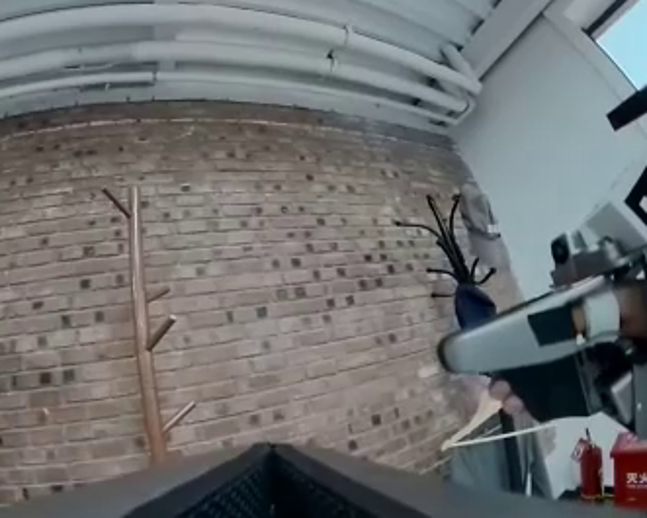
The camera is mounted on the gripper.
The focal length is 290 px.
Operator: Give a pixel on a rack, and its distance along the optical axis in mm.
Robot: column 143, row 335, 504 millimeters
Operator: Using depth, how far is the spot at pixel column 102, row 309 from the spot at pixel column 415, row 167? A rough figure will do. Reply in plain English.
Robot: Best guess: 1738 millimeters.
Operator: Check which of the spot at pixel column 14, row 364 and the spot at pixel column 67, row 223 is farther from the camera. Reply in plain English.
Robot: I think the spot at pixel column 67, row 223.
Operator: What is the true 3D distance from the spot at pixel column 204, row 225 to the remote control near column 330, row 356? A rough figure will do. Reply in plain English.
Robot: I don't see the remote control anywhere in the frame.
